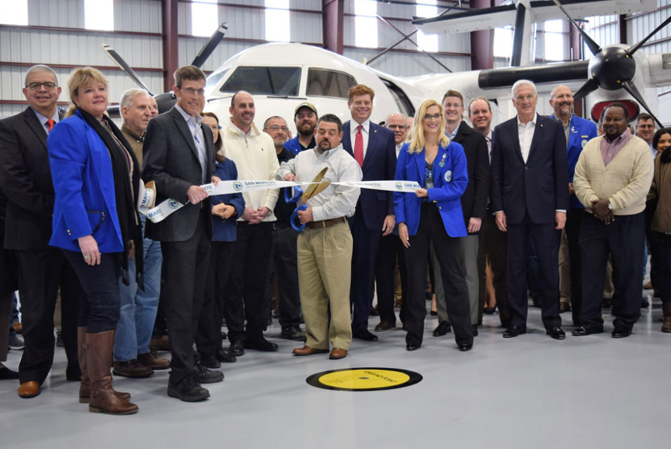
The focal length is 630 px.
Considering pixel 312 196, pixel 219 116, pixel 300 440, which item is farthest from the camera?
pixel 219 116

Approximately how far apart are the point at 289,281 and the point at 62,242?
7.43 feet

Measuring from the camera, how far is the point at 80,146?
10.3 ft

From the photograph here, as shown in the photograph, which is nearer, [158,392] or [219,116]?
[158,392]

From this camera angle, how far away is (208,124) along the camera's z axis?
183 inches

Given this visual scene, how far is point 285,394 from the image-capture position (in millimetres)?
3478

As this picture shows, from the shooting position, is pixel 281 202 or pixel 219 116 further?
pixel 219 116

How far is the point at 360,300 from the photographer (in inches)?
198

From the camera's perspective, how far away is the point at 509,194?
16.5ft

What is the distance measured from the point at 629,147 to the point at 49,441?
446 cm

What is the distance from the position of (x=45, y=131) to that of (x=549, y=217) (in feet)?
11.9

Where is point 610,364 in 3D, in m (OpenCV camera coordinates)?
(1.75, 0.89, 3.98)

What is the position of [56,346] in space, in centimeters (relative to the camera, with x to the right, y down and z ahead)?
(-226, 99, 511)

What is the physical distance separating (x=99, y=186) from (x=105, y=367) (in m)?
0.93

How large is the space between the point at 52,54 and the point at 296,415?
18112 mm

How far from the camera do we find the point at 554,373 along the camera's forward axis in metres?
3.77

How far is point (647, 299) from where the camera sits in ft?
21.0

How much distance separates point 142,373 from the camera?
3.99 meters

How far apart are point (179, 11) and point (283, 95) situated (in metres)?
13.5

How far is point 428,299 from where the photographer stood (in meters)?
7.14

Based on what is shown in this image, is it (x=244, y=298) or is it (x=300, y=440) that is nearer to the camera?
(x=300, y=440)

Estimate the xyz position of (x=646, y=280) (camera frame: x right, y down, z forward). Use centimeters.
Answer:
(417, 75, 840)

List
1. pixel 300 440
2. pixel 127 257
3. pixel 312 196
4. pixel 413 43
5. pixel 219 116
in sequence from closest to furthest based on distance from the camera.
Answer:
pixel 300 440 → pixel 127 257 → pixel 312 196 → pixel 219 116 → pixel 413 43
